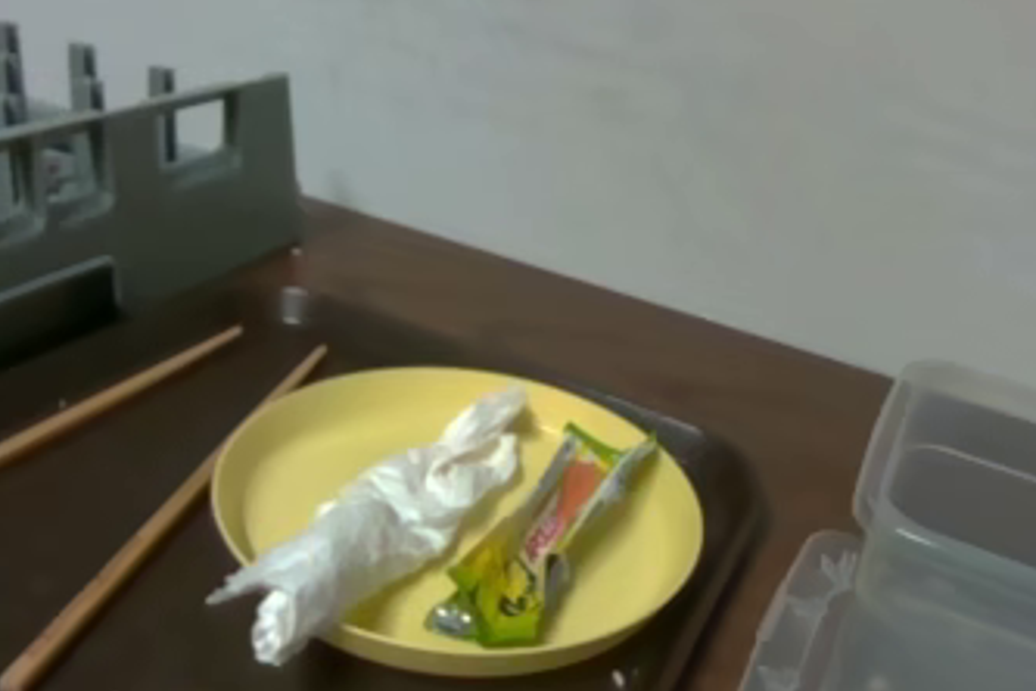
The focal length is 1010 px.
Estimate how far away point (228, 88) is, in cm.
52.5
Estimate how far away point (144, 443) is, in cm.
40.5
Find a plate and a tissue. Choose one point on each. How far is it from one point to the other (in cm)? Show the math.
Plate: at (340, 424), depth ≈ 43.0 cm
Tissue: at (384, 527), depth ≈ 36.0 cm
Gap in the image plane ≈ 5.2 cm
Depth gap = 43.0 - 36.0 = 7.0 cm
Distance = sqrt(gap in the image plane^2 + depth gap^2) = sqrt(5.2^2 + 7.0^2) = 8.7 cm
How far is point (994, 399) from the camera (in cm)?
37.2
